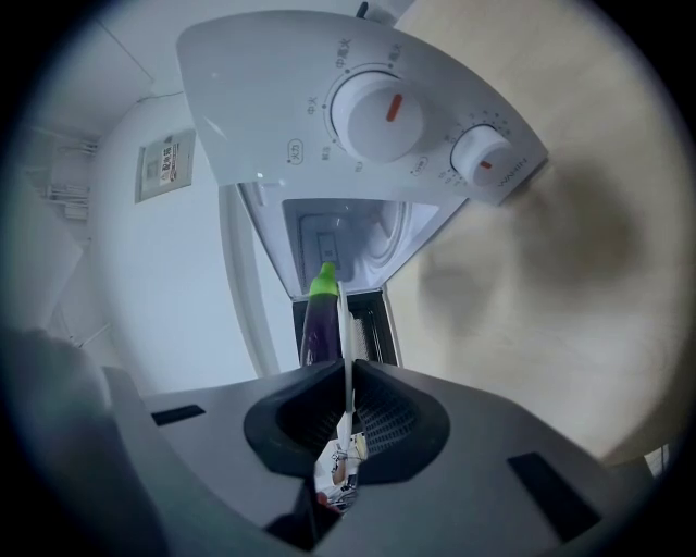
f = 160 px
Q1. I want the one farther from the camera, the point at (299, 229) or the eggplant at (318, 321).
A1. The point at (299, 229)

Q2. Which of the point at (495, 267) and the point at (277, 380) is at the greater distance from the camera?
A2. The point at (495, 267)

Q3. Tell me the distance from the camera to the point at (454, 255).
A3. 0.221m

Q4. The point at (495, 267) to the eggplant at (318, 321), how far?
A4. 0.211m

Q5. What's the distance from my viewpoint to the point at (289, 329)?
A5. 1.231m

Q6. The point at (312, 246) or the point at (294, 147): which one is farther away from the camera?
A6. The point at (312, 246)

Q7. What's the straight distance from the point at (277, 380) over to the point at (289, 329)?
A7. 1.291m

